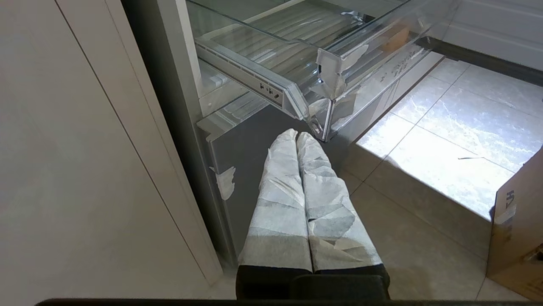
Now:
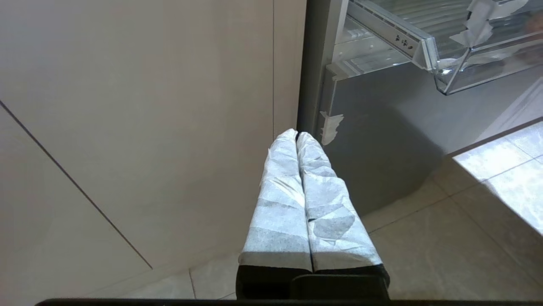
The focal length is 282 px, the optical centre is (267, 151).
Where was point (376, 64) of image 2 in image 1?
[252, 107]
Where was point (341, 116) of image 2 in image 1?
[232, 169]
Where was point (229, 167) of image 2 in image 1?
[123, 258]
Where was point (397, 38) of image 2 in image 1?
[261, 86]
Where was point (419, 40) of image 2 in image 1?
[282, 90]
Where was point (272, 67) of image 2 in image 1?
[131, 144]
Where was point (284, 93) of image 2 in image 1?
[159, 163]
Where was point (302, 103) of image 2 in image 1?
[188, 161]
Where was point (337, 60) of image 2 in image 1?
[208, 113]
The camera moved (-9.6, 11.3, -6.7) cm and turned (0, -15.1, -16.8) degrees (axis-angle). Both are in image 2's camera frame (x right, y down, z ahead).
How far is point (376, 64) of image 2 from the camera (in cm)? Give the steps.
In image 1: (252, 107)
Lens distortion: small
Corrected for the turn = (252, 107) rotated by (0, 15.1, 16.8) degrees = (340, 114)
Shift in y = 114 - 64 = 50 px
Pixels from centre = 114 - 151 = -37 px
Depth = (focal length * move down - pixels from centre * move ahead) / shift = (282 * 11.3 - (-37) * (-6.7)) / 50 = (3186.6 - 247.9) / 50 = 2938.7 / 50 = 58.8 cm
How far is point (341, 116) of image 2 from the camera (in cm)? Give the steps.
In image 1: (232, 169)
Lens distortion: small
Corrected for the turn = (232, 169) rotated by (0, 15.1, 16.8) degrees = (302, 169)
Shift in y = 169 - 116 = 53 px
Pixels from centre = 169 - 151 = 18 px
Depth = (focal length * move down - pixels from centre * move ahead) / shift = (282 * 11.3 - 18 * (-6.7)) / 53 = (3186.6 - (-120.6)) / 53 = 3307.2 / 53 = 62.4 cm
